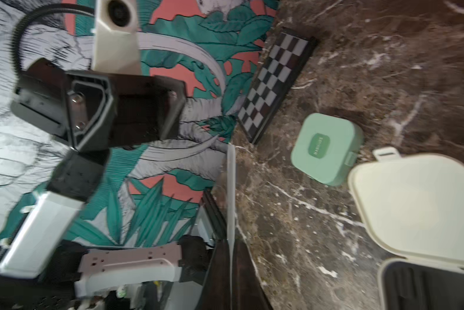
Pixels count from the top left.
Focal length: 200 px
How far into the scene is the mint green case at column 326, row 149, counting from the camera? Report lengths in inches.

13.4 inches

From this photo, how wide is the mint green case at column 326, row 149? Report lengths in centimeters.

10.8 centimeters

